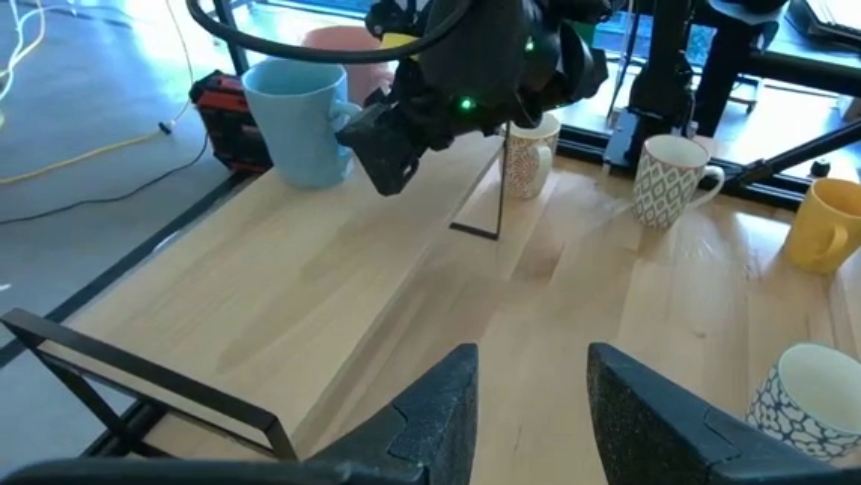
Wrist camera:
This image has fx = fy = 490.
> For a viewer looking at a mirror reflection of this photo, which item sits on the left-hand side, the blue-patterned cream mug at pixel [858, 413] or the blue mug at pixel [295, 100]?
the blue-patterned cream mug
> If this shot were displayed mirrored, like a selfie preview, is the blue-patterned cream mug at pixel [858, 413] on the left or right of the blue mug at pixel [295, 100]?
left
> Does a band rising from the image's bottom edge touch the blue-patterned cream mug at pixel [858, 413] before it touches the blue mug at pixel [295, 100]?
yes
